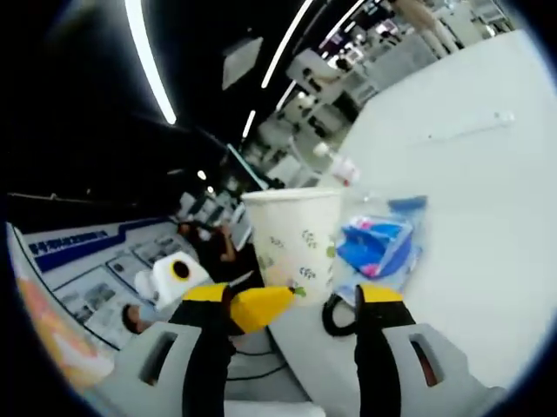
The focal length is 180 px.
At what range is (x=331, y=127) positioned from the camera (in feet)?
12.966

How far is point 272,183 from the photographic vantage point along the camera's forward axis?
30.81 inches

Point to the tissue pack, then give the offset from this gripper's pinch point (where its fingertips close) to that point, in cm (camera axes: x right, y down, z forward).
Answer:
[380,248], offset (13.2, 1.5, 13.0)

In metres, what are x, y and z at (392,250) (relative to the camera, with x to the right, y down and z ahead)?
(0.153, 0.070, 0.235)

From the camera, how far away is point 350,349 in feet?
0.676

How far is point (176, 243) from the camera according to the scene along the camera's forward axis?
3334 mm

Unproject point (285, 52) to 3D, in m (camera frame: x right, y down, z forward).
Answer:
(-0.095, -3.759, 3.474)

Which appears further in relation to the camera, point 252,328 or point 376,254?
point 376,254

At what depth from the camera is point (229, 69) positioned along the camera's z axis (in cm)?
236.4

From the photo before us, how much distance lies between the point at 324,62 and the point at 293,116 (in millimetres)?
1665

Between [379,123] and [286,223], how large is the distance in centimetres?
71.4

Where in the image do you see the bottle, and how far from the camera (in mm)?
(338, 165), 390 mm

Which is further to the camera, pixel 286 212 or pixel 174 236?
pixel 174 236

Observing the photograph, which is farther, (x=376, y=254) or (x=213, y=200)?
(x=213, y=200)

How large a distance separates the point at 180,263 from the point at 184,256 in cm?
1.3

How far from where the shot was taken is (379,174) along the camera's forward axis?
1.461 ft

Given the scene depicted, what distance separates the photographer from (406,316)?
0.061 meters

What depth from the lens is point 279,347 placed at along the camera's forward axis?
32.7 centimetres

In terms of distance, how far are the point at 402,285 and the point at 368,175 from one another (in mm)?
346
